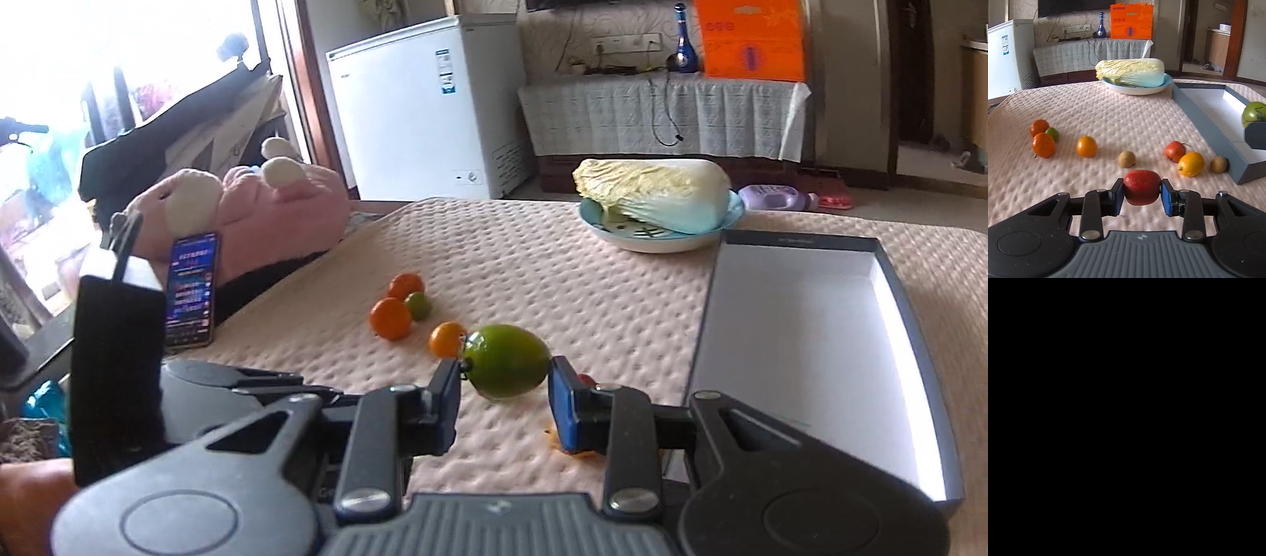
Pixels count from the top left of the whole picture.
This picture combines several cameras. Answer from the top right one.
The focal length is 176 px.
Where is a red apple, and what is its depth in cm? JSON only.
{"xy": [1174, 151], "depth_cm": 24.4}
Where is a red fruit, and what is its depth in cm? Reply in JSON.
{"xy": [1142, 186], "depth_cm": 13.9}
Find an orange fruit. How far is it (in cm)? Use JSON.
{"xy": [1086, 146], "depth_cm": 24.7}
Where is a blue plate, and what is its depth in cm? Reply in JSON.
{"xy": [1139, 89], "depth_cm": 42.4}
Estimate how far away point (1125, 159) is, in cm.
23.8
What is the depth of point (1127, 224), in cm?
17.7
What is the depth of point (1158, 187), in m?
0.143
